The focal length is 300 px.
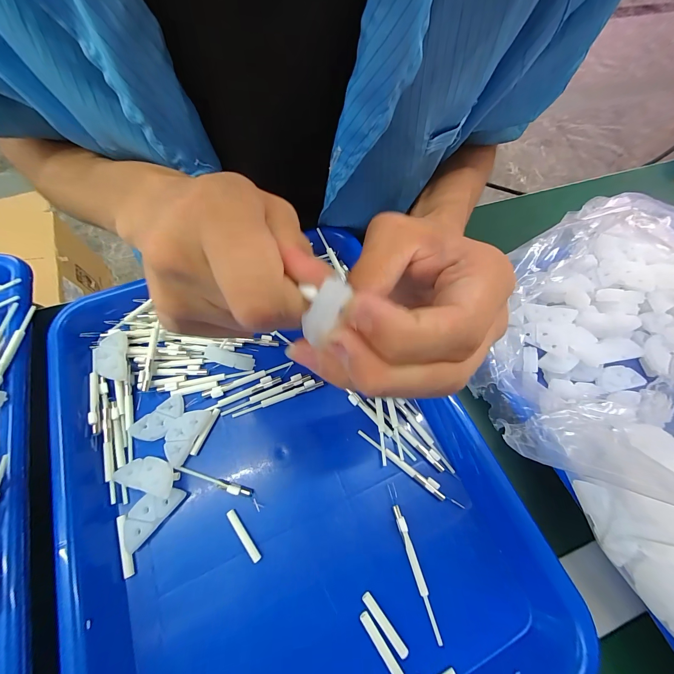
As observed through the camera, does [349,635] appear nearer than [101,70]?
No

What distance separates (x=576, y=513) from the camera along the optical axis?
0.201m

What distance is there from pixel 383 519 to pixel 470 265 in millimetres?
167

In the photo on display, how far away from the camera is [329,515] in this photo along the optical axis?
0.198 meters

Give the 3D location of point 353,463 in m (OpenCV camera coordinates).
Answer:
(0.011, 0.089, 0.212)

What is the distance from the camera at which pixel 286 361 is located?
239mm

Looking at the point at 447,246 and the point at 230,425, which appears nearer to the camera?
the point at 447,246

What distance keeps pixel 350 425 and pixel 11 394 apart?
221 mm

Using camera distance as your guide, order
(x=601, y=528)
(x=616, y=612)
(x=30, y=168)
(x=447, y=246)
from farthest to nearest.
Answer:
1. (x=30, y=168)
2. (x=616, y=612)
3. (x=601, y=528)
4. (x=447, y=246)

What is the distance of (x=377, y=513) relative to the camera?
0.198m

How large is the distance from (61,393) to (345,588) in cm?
22.1

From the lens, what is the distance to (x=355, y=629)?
0.170 m

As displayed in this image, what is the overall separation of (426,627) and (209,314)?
0.209 m

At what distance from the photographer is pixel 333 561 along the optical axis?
0.610ft

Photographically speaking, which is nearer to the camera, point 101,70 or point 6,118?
point 101,70

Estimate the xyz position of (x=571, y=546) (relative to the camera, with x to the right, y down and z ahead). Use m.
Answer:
(0.158, 0.141, 0.202)

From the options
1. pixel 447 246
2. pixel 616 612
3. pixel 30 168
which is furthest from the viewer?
pixel 30 168

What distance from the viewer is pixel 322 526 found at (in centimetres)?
19.5

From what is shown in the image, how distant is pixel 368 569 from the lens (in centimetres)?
18.4

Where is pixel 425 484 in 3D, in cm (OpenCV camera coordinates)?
(6.0, 10.0, 20.4)

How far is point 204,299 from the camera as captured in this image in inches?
4.92

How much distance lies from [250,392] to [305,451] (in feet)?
0.196

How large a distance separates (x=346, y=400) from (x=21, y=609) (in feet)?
0.664
